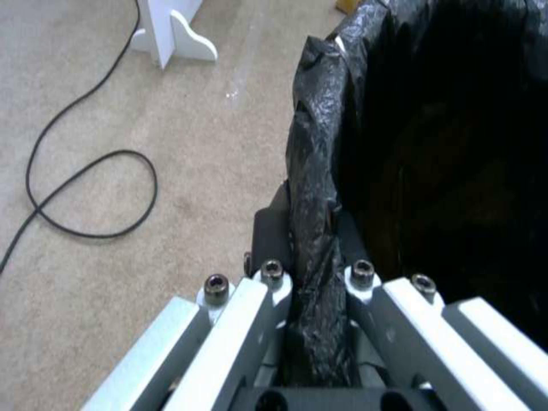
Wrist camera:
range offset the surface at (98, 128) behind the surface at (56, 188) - 10.4 cm
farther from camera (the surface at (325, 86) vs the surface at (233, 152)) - the surface at (233, 152)
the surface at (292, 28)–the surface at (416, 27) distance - 102.0 cm
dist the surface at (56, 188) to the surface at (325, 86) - 74.5 cm
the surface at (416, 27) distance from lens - 14.4 cm
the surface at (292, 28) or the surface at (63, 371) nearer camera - the surface at (63, 371)
